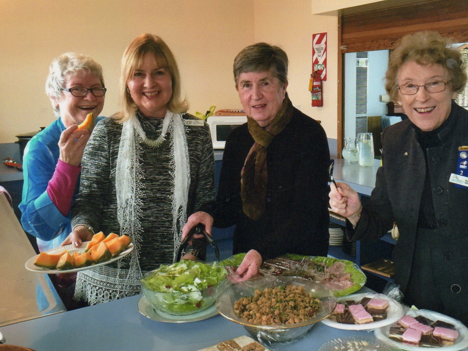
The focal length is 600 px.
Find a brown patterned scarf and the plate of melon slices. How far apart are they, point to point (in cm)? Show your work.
Brown patterned scarf: pixel (259, 161), depth ≈ 186.4 cm
Plate of melon slices: pixel (81, 254), depth ≈ 161.2 cm
Offset across the image ≈ 53.7 cm
Depth offset = 186.4 - 161.2 = 25.2 cm
Distance = √(offset across the image² + depth offset²) = √(53.7² + 25.2²) = 59.3 cm
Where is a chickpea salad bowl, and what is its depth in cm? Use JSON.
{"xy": [277, 307], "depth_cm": 138.9}
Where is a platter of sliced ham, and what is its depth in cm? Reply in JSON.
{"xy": [312, 270], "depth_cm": 163.6}
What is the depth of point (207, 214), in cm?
186.9
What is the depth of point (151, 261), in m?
1.947
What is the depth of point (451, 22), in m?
2.596
